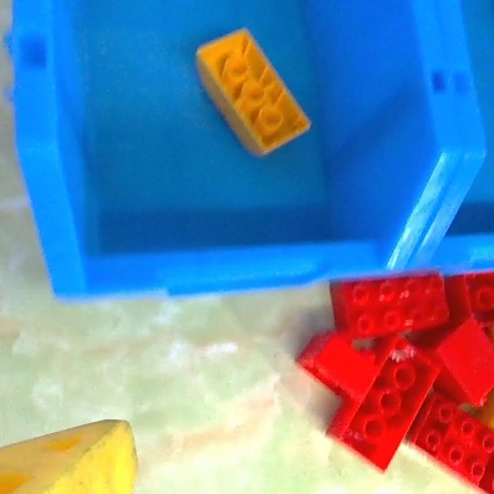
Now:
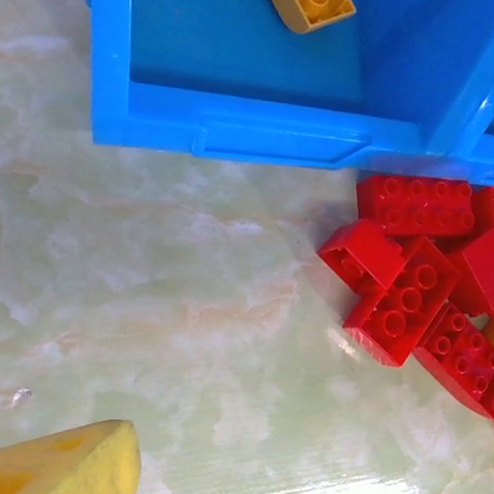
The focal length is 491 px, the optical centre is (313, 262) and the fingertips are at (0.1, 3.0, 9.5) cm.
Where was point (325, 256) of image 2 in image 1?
[303, 365]
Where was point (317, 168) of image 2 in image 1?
[285, 289]
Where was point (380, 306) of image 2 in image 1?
[359, 413]
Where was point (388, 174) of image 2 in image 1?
[357, 281]
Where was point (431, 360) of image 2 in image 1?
[423, 453]
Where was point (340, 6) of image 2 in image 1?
[295, 122]
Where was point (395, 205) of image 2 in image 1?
[365, 311]
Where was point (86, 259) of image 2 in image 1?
[70, 404]
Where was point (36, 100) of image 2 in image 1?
[13, 258]
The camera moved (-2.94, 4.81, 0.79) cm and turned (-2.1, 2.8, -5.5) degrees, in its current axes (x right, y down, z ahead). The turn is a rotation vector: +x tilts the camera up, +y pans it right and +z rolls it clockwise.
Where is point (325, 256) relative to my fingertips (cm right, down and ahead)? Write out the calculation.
In image 1: (303, 365)
Lens distortion: small
With the camera's turn undone = (303, 365) rotated by (2.1, -2.8, 5.5) degrees = (270, 344)
Disparity in y = 344 − 256 = 88 px
Pixels from centre = 344 − 262 = 82 px
Depth = (focal length × move down − pixels from centre × move ahead) / disparity = (491 × 4.81 − 82 × 0.79) / 88 = (2361.71 − 64.78) / 88 = 2296.93 / 88 = 26.1 cm
Right of the camera = (x − centre x) × depth / focal length = (325 − 313) × 26.1 / 491 = 0.6 cm
Down from the camera = (y − centre y) × depth / focal length = (256 − 262) × 26.1 / 491 = -0.3 cm
Offset = (right, down, depth) − fingertips = (0.6, -0.3, 26.1) − (0.1, 3.0, 9.5) = (0.5, -3.3, 16.6) cm
If I closed now, would that point be between the fingertips? no
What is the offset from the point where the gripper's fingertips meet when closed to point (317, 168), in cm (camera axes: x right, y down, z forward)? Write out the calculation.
In image 1: (285, 289)
Lens distortion: small
With the camera's turn undone = (285, 289) rotated by (2.1, -2.8, 5.5) degrees = (259, 267)
Disparity in y = 267 − 168 = 99 px
Pixels from centre = 267 − 262 = 5 px
Depth = (focal length × move down − pixels from centre × move ahead) / disparity = (491 × 4.81 − 5 × 0.79) / 99 = (2361.71 − 3.95) / 99 = 2357.76 / 99 = 23.8 cm
Right of the camera = (x − centre x) × depth / focal length = (317 − 313) × 23.8 / 491 = 0.2 cm
Down from the camera = (y − centre y) × depth / focal length = (168 − 262) × 23.8 / 491 = -4.6 cm
Offset = (right, down, depth) − fingertips = (0.2, -4.6, 23.8) − (0.1, 3.0, 9.5) = (0.1, -7.6, 14.3) cm
If I closed now, would that point be between the fingertips? no
